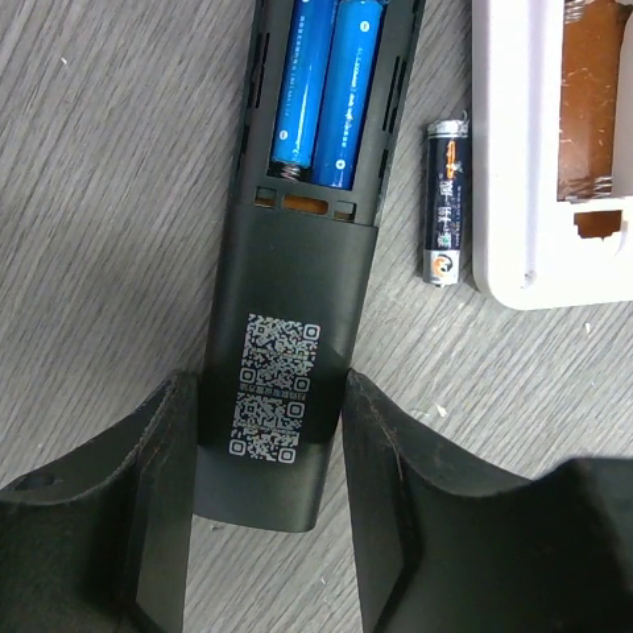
- Right or left: which way to slide the gripper toward the bright blue battery @ (356, 23)?
= right
- Camera distance of the bright blue battery @ (356, 23), in inches? Just the number.
= 4.7
